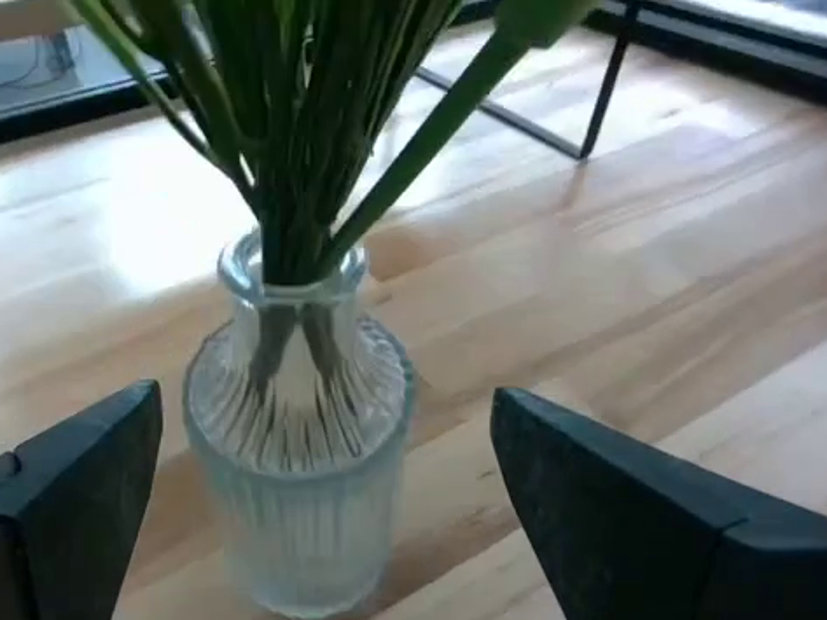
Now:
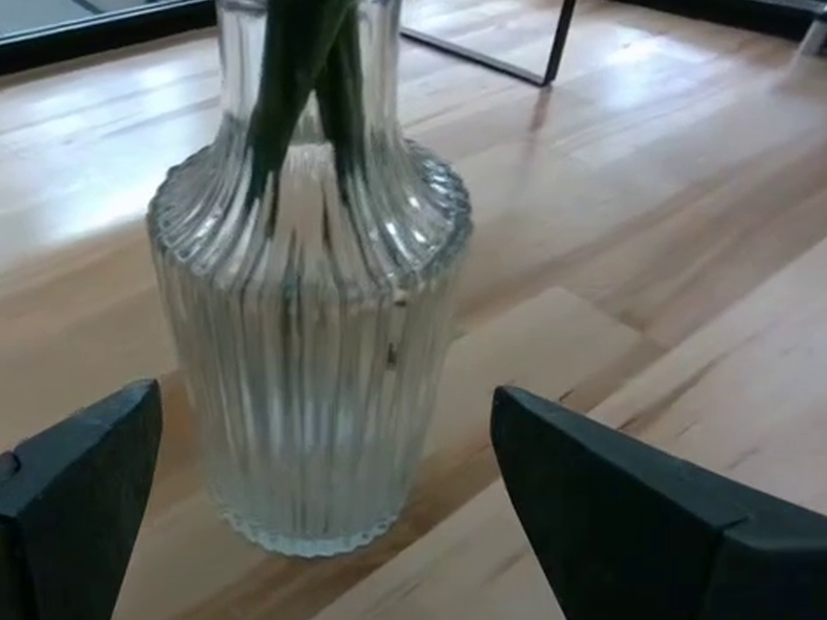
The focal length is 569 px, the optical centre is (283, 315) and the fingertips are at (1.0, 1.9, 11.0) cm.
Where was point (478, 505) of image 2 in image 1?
[454, 576]
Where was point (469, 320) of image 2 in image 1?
[470, 407]
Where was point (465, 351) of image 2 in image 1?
[461, 439]
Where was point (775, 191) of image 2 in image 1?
[783, 291]
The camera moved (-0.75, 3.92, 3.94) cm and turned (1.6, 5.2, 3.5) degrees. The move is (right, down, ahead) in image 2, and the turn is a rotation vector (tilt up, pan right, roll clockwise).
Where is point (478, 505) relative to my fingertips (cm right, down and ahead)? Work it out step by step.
Match in image 1: (454, 576)
Lens distortion: small
Corrected for the turn = (454, 576) rotated by (-1.6, -5.2, -3.5) degrees = (417, 580)
Disparity in y = 580 − 505 = 75 px
Pixels from centre = 580 − 315 = 265 px
Depth = (focal length × move down − pixels from centre × move ahead) / disparity = (569 × 3.92 − 265 × 3.94) / 75 = (2230.48 − 1044.1) / 75 = 1186.38 / 75 = 15.8 cm
Right of the camera = (x − centre x) × depth / focal length = (478 − 283) × 15.8 / 569 = 5.4 cm
Down from the camera = (y − centre y) × depth / focal length = (505 − 315) × 15.8 / 569 = 5.3 cm
Offset = (right, down, depth) − fingertips = (5.4, 5.3, 15.8) − (1.0, 1.9, 11.0) = (4.4, 3.4, 4.8) cm
Would the fingertips close on that exact spot? no
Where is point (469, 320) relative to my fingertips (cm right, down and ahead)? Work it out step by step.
Match in image 1: (470, 407)
Lens distortion: small
Corrected for the turn = (470, 407) rotated by (-1.6, -5.2, -3.5) degrees = (421, 411)
Disparity in y = 411 − 320 = 91 px
Pixels from centre = 411 − 315 = 96 px
Depth = (focal length × move down − pixels from centre × move ahead) / disparity = (569 × 3.92 − 96 × 3.94) / 91 = (2230.48 − 378.24) / 91 = 1852.24 / 91 = 20.4 cm
Right of the camera = (x − centre x) × depth / focal length = (469 − 283) × 20.4 / 569 = 6.7 cm
Down from the camera = (y − centre y) × depth / focal length = (320 − 315) × 20.4 / 569 = 0.2 cm
Offset = (right, down, depth) − fingertips = (6.7, 0.2, 20.4) − (1.0, 1.9, 11.0) = (5.7, -1.7, 9.4) cm
Would the fingertips close on that exact spot? no
